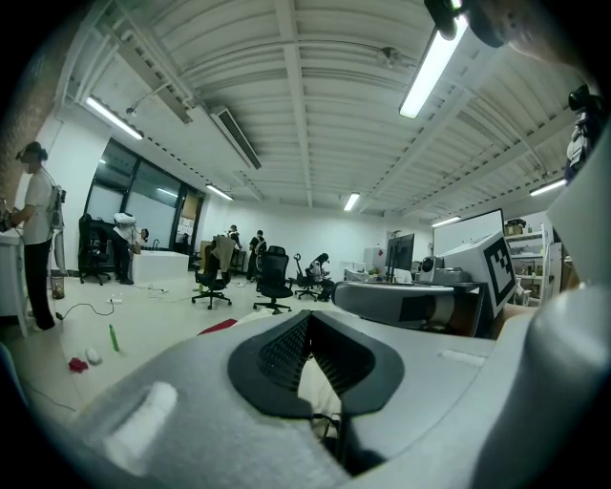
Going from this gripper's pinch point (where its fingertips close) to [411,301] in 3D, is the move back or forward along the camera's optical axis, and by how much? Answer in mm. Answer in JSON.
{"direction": "back", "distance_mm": 20}

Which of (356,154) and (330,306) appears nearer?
(356,154)

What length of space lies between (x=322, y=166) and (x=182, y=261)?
3.933 meters

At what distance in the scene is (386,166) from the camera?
2440mm

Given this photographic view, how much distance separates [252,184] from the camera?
4047 mm

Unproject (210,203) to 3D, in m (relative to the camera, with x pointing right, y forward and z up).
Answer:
(-3.345, 4.322, 1.250)

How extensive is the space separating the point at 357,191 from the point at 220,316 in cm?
409.5

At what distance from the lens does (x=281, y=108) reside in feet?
4.923

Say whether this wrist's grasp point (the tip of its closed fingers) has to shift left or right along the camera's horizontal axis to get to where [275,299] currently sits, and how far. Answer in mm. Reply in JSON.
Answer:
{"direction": "left", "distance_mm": 548}

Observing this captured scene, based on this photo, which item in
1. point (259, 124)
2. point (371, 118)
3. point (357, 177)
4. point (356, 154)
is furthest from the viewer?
point (357, 177)

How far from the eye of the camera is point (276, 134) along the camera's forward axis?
2.018 m

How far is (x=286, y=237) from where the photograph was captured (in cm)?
467.3

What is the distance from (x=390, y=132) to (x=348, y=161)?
3.314 feet

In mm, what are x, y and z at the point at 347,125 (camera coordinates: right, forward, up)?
(559, 1703, 1644)

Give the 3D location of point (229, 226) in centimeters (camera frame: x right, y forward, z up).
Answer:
(-277.4, 472.2, 47.5)

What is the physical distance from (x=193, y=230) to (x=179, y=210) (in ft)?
2.900

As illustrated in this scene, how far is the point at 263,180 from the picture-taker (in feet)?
12.578

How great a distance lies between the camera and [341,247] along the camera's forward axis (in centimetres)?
462.1

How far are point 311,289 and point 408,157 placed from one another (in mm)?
3535

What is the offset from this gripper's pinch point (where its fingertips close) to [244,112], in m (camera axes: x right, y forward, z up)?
(-0.906, 1.438, 1.881)

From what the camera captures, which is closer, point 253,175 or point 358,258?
point 253,175

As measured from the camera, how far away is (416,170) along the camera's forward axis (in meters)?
2.311

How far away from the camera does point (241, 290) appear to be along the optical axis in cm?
302.3

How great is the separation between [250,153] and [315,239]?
3.154 metres

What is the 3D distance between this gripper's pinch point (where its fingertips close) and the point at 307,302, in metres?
3.306

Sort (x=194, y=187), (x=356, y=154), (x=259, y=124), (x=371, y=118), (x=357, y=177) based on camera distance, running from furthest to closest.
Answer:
1. (x=194, y=187)
2. (x=357, y=177)
3. (x=356, y=154)
4. (x=259, y=124)
5. (x=371, y=118)

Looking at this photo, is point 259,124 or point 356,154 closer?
point 259,124
